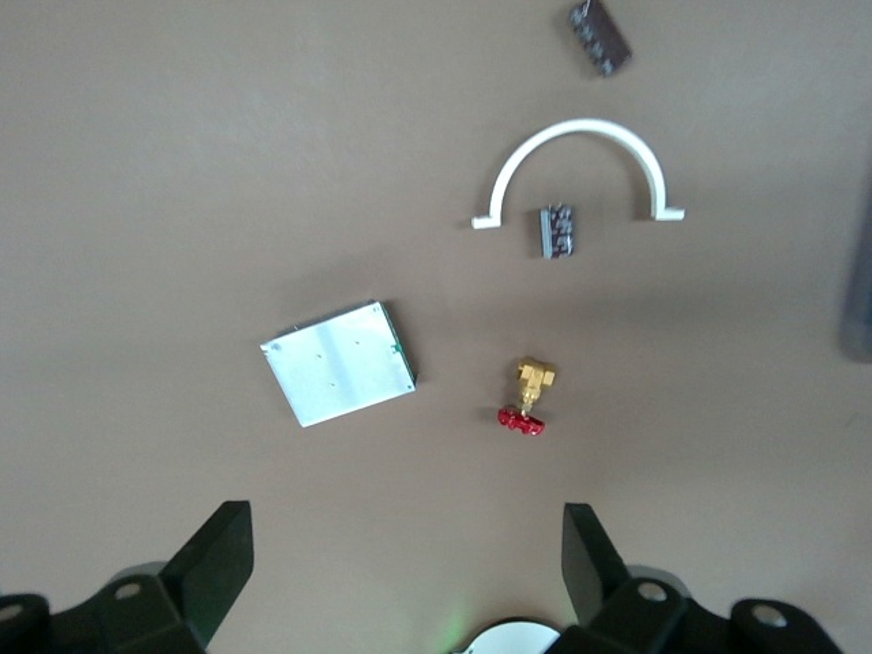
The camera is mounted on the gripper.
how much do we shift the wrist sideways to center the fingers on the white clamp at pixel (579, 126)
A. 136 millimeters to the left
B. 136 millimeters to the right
B
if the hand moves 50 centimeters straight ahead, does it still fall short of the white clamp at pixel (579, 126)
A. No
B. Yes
A
